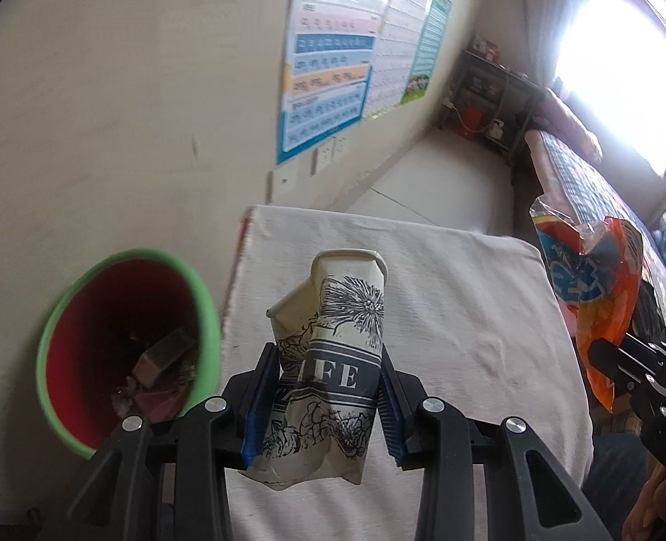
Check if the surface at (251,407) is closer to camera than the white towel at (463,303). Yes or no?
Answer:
yes
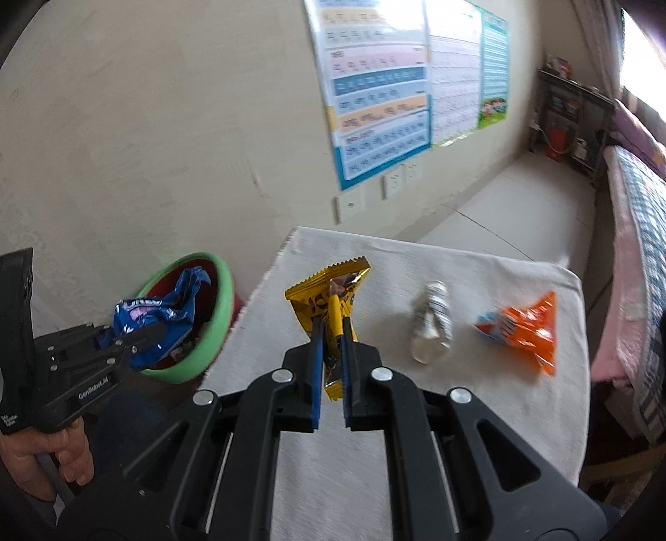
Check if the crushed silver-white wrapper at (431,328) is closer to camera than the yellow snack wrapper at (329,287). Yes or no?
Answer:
no
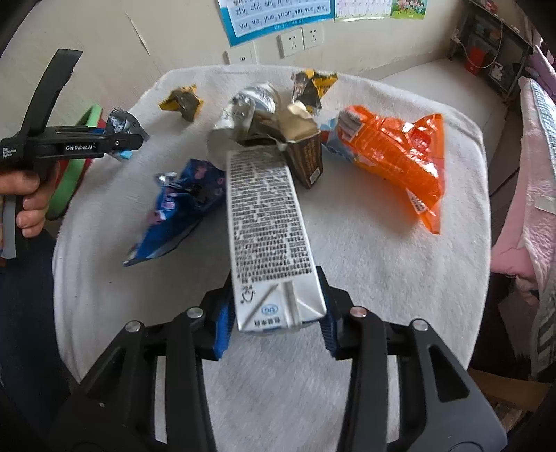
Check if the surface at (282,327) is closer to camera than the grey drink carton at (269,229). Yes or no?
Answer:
yes
